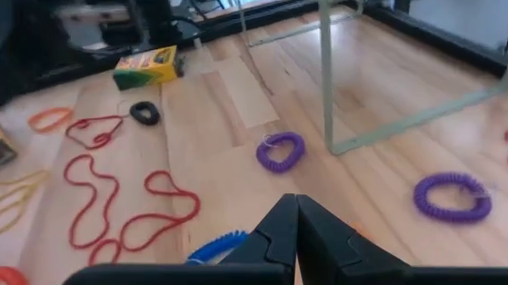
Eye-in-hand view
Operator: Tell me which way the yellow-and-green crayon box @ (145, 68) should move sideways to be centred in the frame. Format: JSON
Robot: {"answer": "right"}
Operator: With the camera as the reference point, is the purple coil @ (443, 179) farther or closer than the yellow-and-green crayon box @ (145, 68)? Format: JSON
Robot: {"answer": "closer"}
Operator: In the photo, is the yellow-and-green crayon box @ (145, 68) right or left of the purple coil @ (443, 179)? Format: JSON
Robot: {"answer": "left"}
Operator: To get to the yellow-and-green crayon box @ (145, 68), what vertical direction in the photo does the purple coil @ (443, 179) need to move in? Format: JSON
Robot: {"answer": "up"}
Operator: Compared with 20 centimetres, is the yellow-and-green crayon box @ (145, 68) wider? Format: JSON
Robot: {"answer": false}
